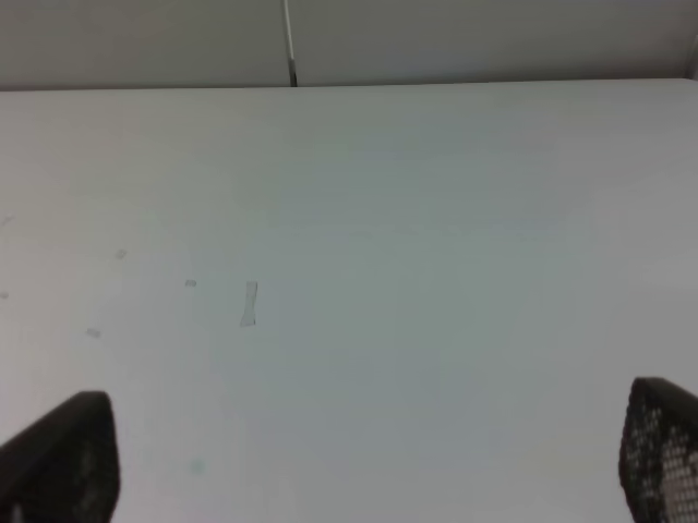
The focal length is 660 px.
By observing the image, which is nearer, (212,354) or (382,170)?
(212,354)

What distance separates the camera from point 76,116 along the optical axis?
64.1cm

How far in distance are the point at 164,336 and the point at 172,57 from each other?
0.344m

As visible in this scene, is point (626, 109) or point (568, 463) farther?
point (626, 109)

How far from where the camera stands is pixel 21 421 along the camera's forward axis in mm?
406

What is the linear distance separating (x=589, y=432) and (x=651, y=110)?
36.1 cm

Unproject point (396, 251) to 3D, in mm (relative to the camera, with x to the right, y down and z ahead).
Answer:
(34, -10, 499)

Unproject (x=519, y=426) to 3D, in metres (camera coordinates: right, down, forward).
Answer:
(0.100, 0.097, 0.396)

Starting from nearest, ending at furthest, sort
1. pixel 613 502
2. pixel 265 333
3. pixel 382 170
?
pixel 613 502 → pixel 265 333 → pixel 382 170

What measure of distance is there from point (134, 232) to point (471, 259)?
259 mm

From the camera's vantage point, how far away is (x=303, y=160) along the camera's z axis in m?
0.578

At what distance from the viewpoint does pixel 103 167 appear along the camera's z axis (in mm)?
578

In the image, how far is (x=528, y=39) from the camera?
2.146 ft

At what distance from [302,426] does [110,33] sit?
0.458m

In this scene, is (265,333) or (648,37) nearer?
(265,333)

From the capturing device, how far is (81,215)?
53.3 cm

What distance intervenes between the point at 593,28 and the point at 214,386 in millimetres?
497

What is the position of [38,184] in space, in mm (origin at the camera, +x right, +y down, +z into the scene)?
(-262, -66, 562)

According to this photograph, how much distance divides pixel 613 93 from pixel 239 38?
14.35 inches

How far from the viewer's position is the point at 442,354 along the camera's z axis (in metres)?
0.433

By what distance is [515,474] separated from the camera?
0.374 metres

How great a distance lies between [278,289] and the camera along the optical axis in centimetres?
47.2

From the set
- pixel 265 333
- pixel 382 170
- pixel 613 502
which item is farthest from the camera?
pixel 382 170
